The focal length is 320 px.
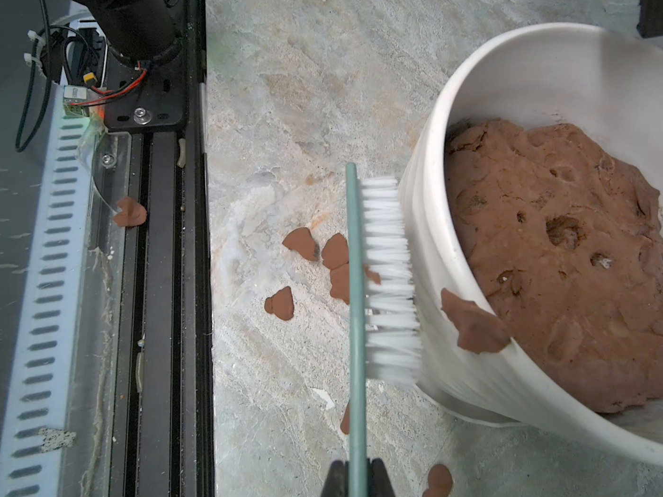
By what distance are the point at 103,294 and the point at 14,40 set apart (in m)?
0.239

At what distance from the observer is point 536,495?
26.2 cm

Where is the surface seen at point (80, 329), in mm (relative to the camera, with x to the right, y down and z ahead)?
(-191, 57, 256)

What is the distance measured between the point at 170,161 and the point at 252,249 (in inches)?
4.12

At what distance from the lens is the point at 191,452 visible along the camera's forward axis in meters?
0.249

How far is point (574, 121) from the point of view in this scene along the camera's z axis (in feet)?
0.611

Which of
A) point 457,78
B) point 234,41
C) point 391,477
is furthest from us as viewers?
point 234,41

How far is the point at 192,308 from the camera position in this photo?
0.266 m

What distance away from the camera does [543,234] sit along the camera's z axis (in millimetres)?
153

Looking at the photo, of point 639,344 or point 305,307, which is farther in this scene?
point 305,307

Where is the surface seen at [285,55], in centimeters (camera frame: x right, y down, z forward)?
(-4.5, -18.0, 31.5)

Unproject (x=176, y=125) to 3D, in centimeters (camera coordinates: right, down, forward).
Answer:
(-13.9, -10.5, 29.2)

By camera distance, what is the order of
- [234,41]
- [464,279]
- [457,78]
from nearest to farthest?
[464,279] → [457,78] → [234,41]

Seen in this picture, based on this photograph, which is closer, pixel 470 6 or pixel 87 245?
pixel 87 245

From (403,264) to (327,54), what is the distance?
287 mm

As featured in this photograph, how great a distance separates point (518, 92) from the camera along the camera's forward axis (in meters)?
0.176

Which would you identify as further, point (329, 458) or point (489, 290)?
point (329, 458)

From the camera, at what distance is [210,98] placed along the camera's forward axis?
11.91 inches

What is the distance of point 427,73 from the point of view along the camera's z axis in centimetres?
32.3

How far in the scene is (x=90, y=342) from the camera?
0.255 meters

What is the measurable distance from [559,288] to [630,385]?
50 millimetres

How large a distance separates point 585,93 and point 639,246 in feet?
0.287

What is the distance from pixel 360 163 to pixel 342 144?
0.98 inches
